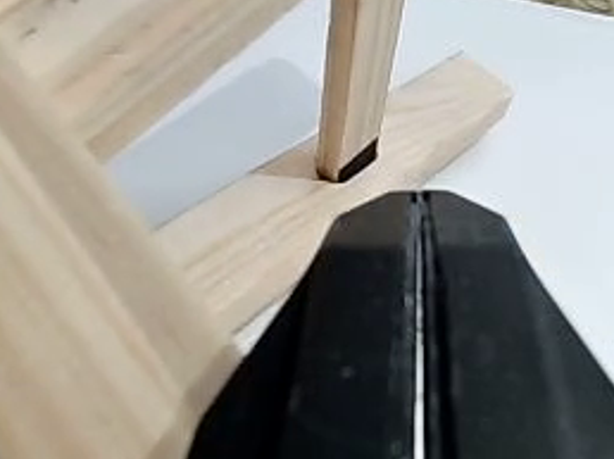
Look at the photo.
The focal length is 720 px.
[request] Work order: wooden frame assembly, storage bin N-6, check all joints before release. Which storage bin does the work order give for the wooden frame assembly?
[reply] N-6
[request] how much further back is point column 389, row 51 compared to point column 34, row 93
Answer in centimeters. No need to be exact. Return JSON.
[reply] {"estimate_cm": 9}
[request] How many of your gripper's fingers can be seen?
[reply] Two
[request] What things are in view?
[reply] Several pale wooden pieces on a white surface, with your black gripper in front of them.
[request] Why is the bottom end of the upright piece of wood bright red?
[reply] It isn't red; it's black.
